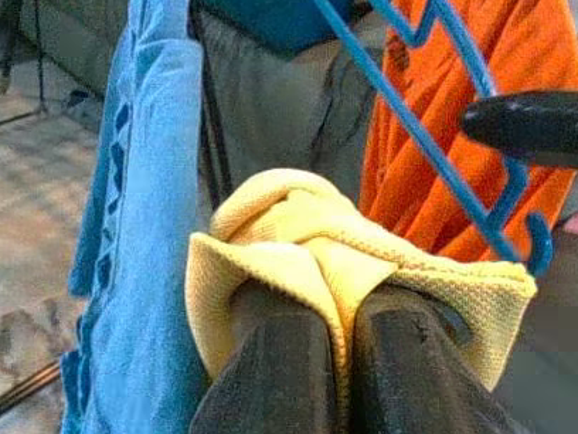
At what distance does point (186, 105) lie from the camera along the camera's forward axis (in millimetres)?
195

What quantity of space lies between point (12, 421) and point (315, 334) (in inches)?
35.45

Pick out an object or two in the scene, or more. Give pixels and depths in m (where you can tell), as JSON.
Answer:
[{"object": "yellow cloth", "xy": [329, 270], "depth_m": 0.093}, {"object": "blue shirt", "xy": [138, 206]}]

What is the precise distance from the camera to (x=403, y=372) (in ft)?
0.21

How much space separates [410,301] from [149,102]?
147 millimetres

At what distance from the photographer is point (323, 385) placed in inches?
2.51

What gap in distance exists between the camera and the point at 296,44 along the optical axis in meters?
0.93

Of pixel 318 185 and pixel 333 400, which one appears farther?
pixel 318 185

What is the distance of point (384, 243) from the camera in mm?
97

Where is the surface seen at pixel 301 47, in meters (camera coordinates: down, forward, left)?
(-0.269, 0.937, -0.019)

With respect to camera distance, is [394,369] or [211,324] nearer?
[394,369]

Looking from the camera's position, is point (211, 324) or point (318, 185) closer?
point (211, 324)

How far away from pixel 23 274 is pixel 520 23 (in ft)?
2.90

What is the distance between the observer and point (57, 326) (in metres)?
0.95

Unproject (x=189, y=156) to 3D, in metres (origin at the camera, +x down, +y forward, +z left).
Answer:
(-0.018, 0.179, 0.031)

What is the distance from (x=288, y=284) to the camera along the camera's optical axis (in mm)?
82

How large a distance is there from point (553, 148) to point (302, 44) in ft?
2.25

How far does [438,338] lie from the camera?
0.236 feet
